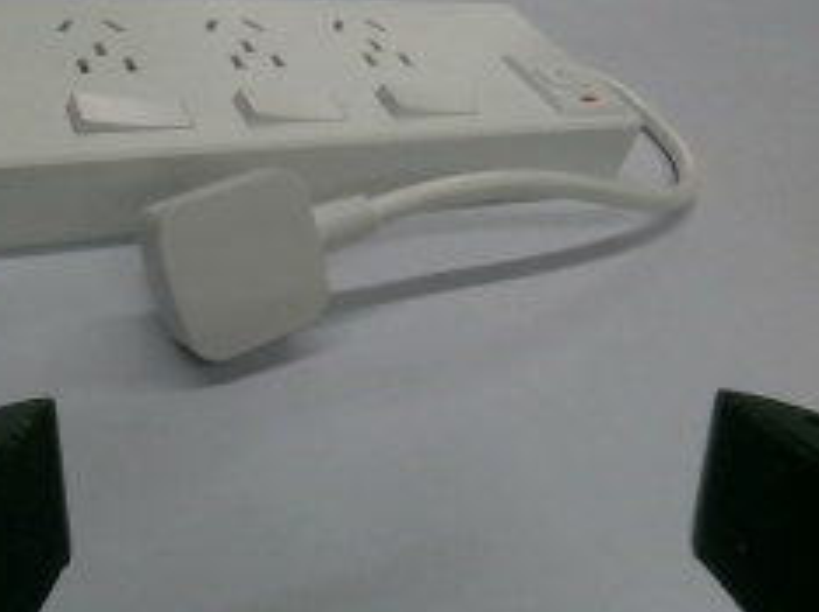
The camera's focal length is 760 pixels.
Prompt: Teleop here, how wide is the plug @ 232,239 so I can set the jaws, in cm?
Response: 3.9 centimeters.

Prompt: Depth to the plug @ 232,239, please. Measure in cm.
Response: 16.1 centimeters.

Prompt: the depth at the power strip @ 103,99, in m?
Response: 0.191 meters.

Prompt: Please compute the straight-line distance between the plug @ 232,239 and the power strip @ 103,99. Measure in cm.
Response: 6.2 centimeters.

